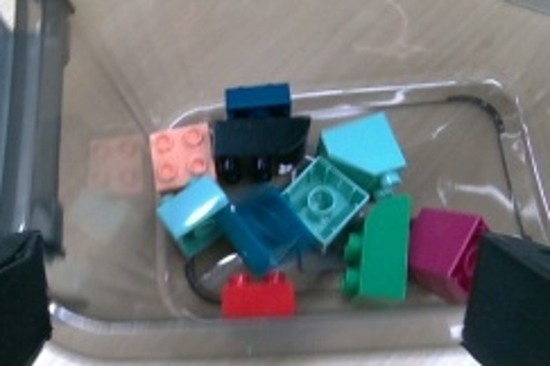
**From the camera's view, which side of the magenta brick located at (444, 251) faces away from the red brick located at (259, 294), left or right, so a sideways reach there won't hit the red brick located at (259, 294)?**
right

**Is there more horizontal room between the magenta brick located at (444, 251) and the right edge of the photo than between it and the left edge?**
no

